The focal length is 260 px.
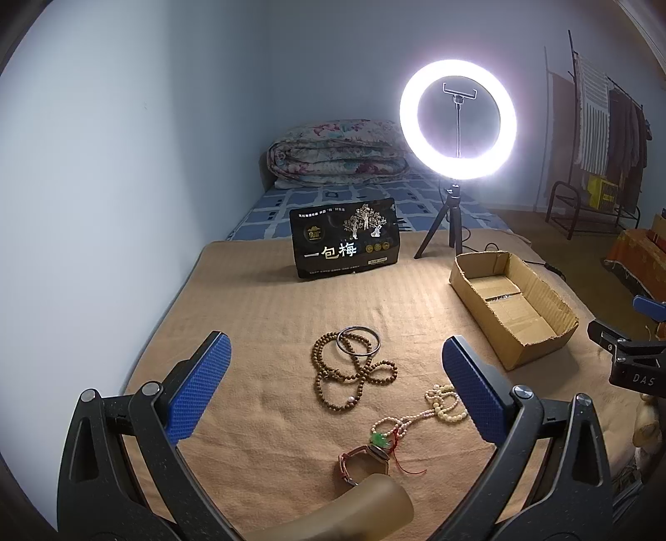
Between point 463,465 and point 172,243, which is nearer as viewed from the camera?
point 463,465

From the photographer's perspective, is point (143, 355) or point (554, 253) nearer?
point (143, 355)

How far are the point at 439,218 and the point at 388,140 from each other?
0.742 metres

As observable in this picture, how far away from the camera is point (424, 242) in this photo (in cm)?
60.7

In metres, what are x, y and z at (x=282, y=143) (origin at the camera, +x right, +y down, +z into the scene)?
(-0.241, -0.570, 1.121)

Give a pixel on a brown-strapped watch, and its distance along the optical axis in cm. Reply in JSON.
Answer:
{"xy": [362, 462], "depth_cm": 23.7}

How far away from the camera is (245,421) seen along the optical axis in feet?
0.940

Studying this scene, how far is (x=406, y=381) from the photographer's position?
1.088 ft

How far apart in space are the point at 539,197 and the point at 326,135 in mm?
1997

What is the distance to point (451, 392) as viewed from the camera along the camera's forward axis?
0.993 ft

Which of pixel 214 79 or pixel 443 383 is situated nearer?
pixel 443 383

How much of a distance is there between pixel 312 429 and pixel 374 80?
171.9cm

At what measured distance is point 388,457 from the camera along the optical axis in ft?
0.750

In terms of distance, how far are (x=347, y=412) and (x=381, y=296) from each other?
0.253 m

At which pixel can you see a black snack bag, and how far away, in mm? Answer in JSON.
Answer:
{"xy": [346, 239], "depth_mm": 550}

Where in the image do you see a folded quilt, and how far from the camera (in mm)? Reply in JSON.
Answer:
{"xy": [337, 154], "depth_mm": 1183}

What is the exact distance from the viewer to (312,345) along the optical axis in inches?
15.95

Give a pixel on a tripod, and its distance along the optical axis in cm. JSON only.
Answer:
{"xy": [454, 200], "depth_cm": 52.4}

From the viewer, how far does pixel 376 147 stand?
3.818 feet

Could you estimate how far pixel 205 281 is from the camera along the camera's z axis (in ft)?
1.862

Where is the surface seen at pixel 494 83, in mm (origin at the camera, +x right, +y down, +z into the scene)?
(327, -362, 347)

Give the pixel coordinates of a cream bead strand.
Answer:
(443, 406)

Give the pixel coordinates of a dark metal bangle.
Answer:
(358, 340)
